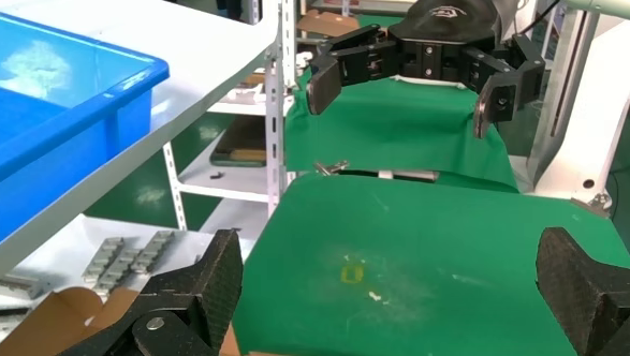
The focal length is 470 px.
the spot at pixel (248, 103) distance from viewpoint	161cm.
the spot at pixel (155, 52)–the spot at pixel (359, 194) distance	42cm.
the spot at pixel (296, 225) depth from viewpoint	78cm.
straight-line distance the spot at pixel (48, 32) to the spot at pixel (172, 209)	181cm.
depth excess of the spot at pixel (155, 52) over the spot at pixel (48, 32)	21cm.
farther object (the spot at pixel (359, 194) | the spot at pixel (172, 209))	The spot at pixel (172, 209).
